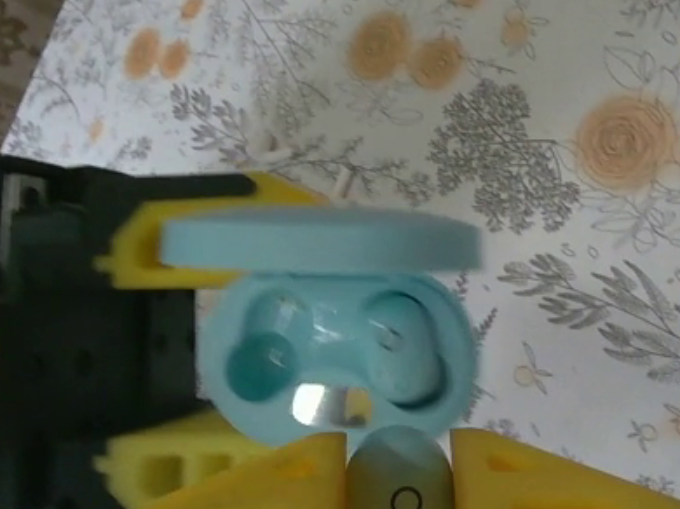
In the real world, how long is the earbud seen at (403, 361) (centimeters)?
Estimated 2.2 cm.
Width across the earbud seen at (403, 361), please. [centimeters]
1.4 cm, roughly.
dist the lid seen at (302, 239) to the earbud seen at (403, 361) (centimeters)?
I'd say 4.0 cm.
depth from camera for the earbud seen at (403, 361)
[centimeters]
Its depth is about 13.5 cm.
